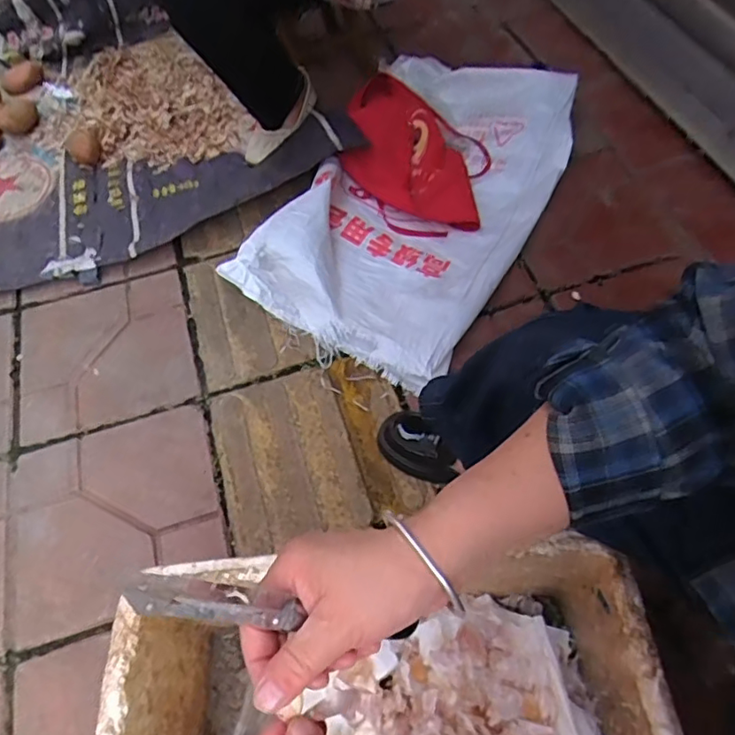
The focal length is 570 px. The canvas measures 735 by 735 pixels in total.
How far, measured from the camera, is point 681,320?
31.4 centimetres

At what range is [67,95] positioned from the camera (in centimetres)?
138.5

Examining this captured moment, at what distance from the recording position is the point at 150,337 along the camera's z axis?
3.278 feet

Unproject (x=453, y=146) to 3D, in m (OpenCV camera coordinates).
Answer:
(0.181, -0.462, 1.199)

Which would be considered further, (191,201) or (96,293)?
(191,201)

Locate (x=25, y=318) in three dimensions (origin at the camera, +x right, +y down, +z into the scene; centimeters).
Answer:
(-62.0, -8.9, 103.3)

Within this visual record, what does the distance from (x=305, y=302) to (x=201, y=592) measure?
2.320 ft

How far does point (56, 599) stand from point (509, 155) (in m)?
1.118

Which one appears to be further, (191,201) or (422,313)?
(191,201)

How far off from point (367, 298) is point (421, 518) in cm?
70.1

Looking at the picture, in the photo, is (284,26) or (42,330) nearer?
(42,330)

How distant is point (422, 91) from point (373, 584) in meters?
1.210

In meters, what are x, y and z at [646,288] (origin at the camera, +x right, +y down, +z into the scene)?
(0.504, -0.143, 1.035)

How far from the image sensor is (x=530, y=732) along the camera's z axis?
0.558 meters

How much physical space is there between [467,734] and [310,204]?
2.573 feet

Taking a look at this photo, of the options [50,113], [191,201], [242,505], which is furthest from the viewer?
[50,113]

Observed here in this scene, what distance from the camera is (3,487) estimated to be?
0.861 meters

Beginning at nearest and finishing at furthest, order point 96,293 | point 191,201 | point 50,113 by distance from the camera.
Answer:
point 96,293, point 191,201, point 50,113

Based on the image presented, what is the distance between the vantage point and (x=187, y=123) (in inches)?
51.63

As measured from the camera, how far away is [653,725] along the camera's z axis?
460 mm

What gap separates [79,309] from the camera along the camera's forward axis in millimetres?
1041

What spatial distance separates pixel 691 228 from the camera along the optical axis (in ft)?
3.704

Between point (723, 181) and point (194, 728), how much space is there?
1.223 meters
